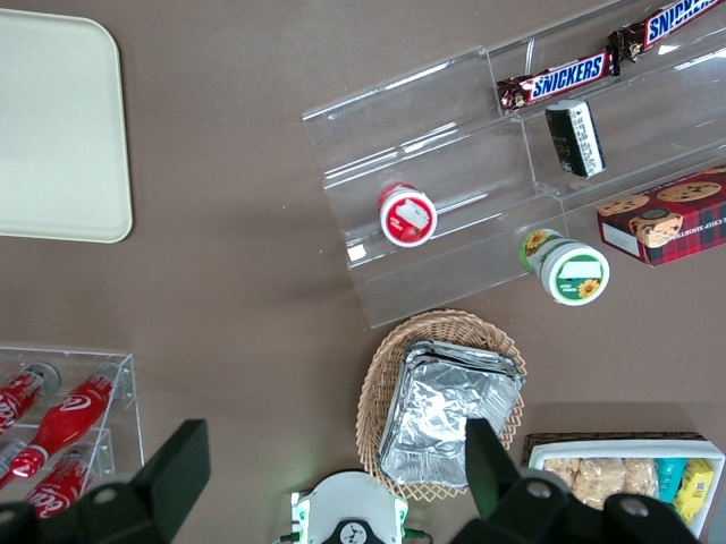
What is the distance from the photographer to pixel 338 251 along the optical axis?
1.952 feet

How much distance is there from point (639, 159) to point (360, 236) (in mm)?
359

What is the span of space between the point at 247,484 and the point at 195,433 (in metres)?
0.651

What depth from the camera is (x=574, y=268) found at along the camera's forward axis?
1.227ft

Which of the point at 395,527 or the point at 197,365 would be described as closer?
the point at 197,365

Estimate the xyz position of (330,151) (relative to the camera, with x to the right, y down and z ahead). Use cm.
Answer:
(-4.8, -14.4, 55.0)

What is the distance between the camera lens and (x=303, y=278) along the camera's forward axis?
0.604m

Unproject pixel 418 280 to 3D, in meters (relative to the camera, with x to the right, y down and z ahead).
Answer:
(0.055, 0.014, 0.517)

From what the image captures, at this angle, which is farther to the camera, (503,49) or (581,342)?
(581,342)

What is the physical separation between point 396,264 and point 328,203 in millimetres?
117

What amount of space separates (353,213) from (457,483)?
0.398 meters

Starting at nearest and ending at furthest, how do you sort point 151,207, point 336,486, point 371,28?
point 371,28 → point 151,207 → point 336,486

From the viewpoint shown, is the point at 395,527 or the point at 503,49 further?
the point at 395,527

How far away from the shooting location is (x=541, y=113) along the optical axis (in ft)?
1.746

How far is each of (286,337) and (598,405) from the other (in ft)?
1.572

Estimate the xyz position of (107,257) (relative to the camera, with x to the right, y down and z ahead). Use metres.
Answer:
(-0.338, -0.014, 0.582)

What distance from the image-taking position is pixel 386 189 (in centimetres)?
50.2

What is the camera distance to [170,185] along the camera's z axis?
1.825 ft

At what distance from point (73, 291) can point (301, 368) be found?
0.316 metres

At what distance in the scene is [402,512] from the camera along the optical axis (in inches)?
27.21

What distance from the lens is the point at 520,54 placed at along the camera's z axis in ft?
1.731

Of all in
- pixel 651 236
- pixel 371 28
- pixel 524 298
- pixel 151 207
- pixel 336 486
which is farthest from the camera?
pixel 336 486

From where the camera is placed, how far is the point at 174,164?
0.549m
